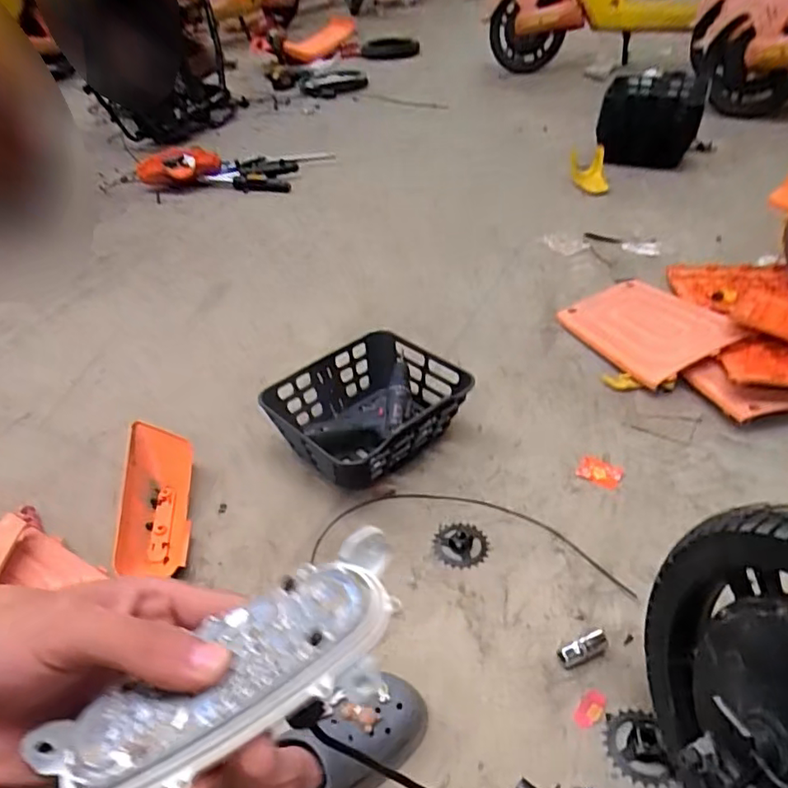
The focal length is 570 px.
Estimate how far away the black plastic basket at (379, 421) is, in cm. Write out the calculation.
Endpoints: (302, 460), (440, 357)
Real span ≈ 31.6 cm
Apparent span = √((440 - 302)² + (460 - 357)²) = 172 px
Distance from the camera = focal length × real span / apparent span = 570 × 31.6 / 172 = 104.7 cm
